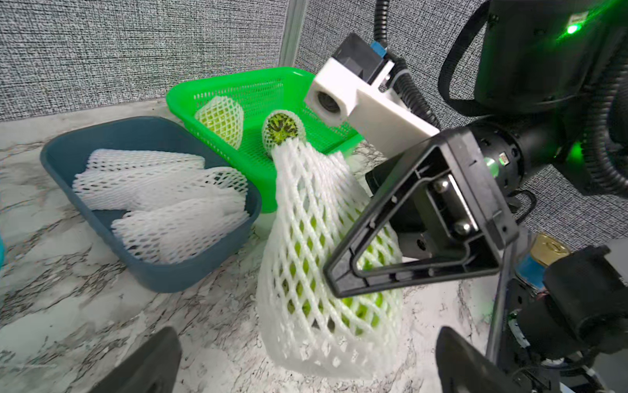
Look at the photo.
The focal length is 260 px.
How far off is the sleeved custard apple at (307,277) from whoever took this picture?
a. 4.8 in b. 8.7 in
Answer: a. 4.8 in
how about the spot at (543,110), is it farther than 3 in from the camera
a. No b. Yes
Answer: b. Yes
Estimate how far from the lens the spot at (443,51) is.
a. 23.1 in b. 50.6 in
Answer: a. 23.1 in
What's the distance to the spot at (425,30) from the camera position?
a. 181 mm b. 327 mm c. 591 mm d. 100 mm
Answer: c. 591 mm
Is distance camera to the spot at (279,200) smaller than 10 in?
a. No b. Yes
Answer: b. Yes
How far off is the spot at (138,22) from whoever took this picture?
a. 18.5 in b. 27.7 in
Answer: a. 18.5 in
